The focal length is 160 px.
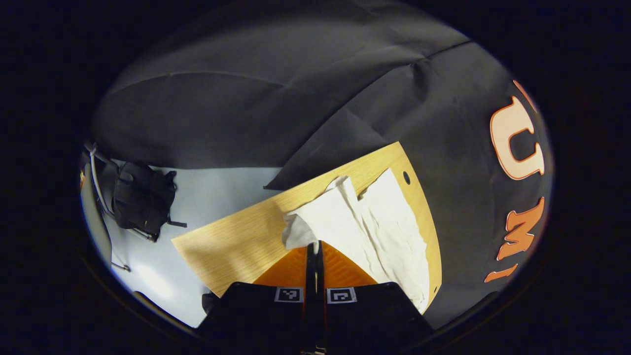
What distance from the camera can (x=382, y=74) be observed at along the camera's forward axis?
0.38 metres

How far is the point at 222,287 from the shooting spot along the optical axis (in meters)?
0.12

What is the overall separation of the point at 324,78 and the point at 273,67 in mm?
164

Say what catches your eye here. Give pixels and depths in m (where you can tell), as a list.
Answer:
- black bag [143, 200]
- wooden table [236, 241]: 0.156 m

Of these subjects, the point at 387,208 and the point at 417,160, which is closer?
the point at 387,208

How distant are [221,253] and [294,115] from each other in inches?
21.96

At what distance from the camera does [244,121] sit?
0.50 meters

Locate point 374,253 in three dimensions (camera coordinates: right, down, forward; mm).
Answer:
(128, 176, 286)

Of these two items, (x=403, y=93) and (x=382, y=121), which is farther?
(x=382, y=121)

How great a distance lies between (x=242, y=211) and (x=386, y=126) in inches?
24.32

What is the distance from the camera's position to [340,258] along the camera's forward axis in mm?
106

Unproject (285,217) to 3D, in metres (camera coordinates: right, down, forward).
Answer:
(-0.037, 0.054, 0.198)

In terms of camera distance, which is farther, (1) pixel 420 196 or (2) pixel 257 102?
(1) pixel 420 196

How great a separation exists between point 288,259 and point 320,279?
34mm

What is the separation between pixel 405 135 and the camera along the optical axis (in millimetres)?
554

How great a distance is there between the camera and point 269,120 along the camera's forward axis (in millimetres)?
545

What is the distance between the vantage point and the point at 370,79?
410mm

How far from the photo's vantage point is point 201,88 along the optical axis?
11.04 inches
